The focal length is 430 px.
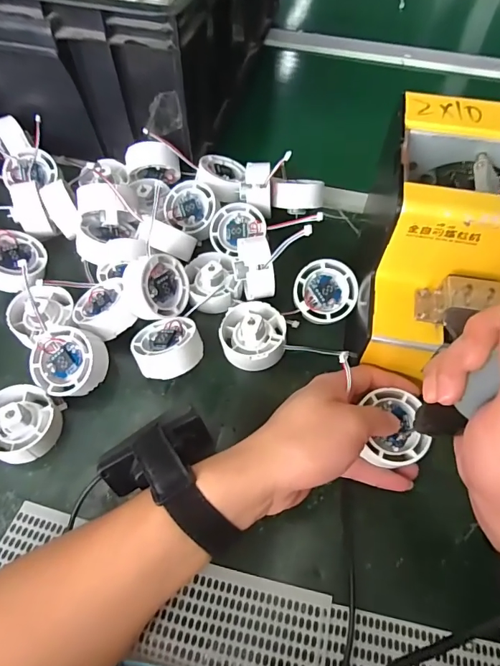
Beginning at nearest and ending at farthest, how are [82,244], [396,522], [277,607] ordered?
[277,607], [396,522], [82,244]

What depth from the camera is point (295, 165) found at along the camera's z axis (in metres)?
0.805

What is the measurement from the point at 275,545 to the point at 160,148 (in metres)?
0.374

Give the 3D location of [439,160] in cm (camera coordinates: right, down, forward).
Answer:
(14.1, -12.9, 32.0)

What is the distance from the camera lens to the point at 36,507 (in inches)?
12.23

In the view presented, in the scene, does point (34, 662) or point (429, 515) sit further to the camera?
point (429, 515)

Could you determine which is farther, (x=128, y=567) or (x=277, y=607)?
(x=277, y=607)

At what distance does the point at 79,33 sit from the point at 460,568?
20.42 inches

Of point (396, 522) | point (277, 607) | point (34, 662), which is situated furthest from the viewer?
point (396, 522)

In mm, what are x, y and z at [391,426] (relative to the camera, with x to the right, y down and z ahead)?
(94, 62, 284)

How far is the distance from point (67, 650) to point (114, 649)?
0.027m

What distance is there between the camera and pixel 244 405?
35.0 centimetres

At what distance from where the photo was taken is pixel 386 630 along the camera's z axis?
0.270m

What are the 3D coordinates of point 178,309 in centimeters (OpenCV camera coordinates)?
(-6.2, -2.1, 37.5)

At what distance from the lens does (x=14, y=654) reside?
0.694 feet

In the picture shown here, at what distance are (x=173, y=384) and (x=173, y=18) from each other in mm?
297

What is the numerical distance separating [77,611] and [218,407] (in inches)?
6.38

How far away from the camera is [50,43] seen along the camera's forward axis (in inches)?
14.72

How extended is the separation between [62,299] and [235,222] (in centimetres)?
17.6

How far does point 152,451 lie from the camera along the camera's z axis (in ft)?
0.829

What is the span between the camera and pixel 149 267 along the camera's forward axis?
13.70 inches

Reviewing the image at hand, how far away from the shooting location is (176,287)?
1.226 feet

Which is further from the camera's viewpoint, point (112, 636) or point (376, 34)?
point (376, 34)
